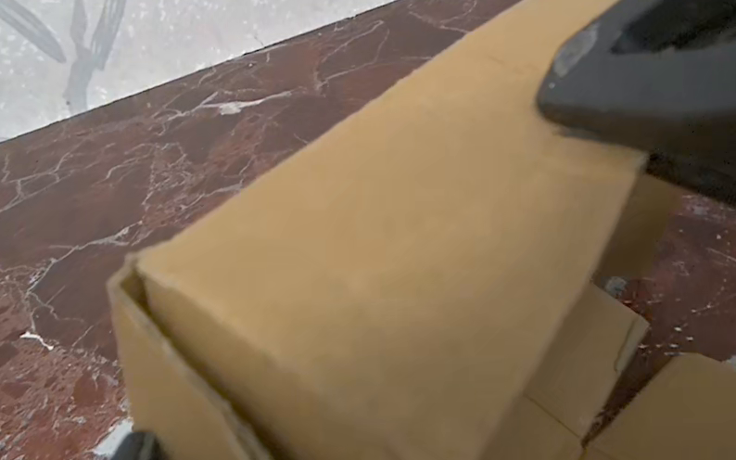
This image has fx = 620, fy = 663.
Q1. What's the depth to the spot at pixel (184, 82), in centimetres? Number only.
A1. 56.8

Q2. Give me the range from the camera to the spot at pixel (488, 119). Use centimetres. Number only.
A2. 10.7

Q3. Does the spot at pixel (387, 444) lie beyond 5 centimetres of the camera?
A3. Yes

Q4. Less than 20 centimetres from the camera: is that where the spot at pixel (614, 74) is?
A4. Yes

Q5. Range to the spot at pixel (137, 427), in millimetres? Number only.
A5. 94

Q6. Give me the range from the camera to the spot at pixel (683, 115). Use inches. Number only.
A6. 3.0

